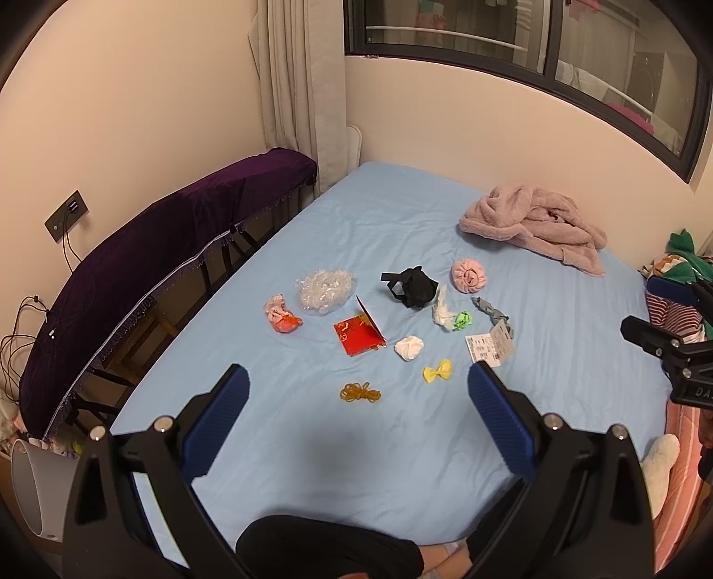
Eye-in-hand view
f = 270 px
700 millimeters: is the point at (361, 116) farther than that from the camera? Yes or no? yes
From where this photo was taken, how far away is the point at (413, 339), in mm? roughly 567 millimeters
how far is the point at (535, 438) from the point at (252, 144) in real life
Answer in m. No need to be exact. roughly 1.38 meters
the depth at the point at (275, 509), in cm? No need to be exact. roughly 37 centimeters
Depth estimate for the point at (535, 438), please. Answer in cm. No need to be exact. roughly 6 centimeters
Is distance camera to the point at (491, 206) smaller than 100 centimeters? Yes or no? yes
